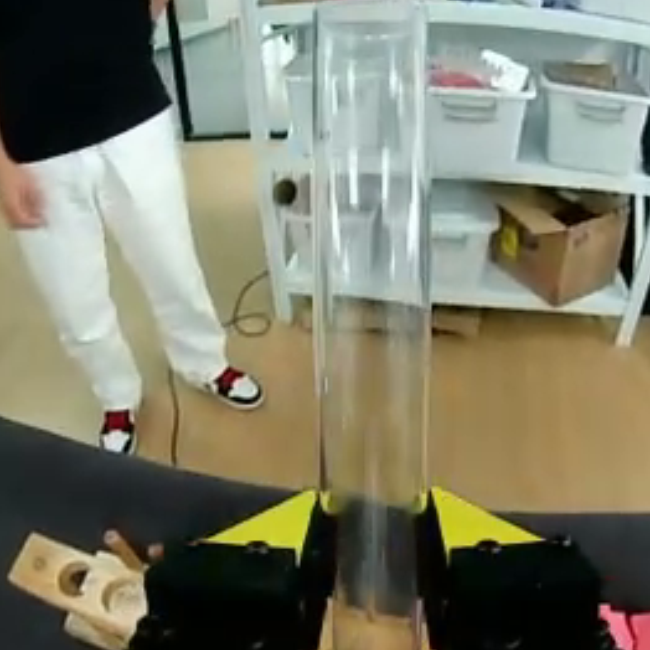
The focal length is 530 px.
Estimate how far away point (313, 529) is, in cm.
8.8
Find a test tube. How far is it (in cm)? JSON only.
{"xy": [368, 142], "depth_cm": 8.6}
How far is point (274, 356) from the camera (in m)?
1.61
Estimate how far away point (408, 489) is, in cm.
9.2
